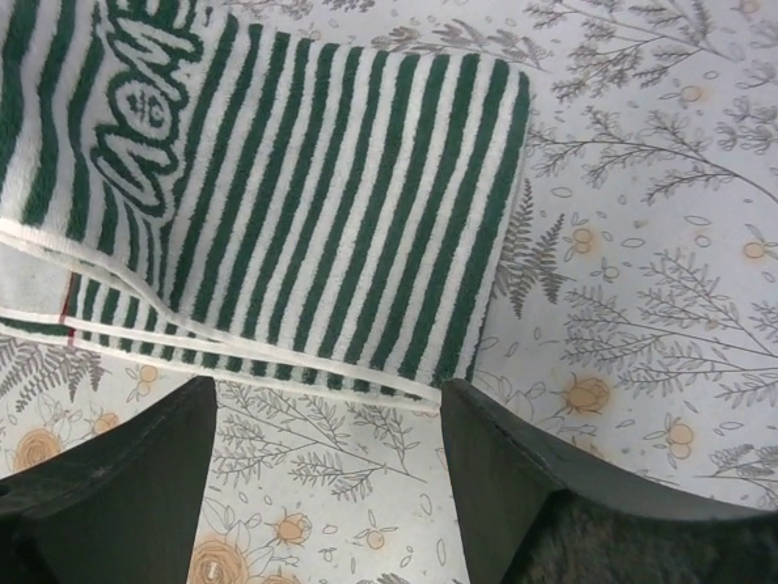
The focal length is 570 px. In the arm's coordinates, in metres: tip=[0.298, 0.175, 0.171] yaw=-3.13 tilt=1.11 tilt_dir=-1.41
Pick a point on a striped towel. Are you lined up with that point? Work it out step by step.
Striped towel: pixel (253, 176)
Going straight down, the gripper lands at: (422, 412)
Error right in the image ≈ -0.094 m
Error up in the image ≈ 0.141 m
Image right, in the arm's axes = (cos(yaw), sin(yaw)) = (cos(-3.13), sin(-3.13)) = (-1.000, -0.012)
Image up, in the arm's axes = (-sin(yaw), cos(yaw)) = (0.012, -1.000)
Move = error right × image right + error up × image up = -0.094 × (-1.000, -0.012) + 0.141 × (0.012, -1.000) = (0.096, -0.140) m
Goal = tip + move = (0.298, 0.175) + (0.096, -0.140) = (0.394, 0.035) m
Distance to move = √(0.096² + (-0.140)²) = 0.170 m
Lined up (within 0.02 m)? 0.170 ≥ 0.02, so no
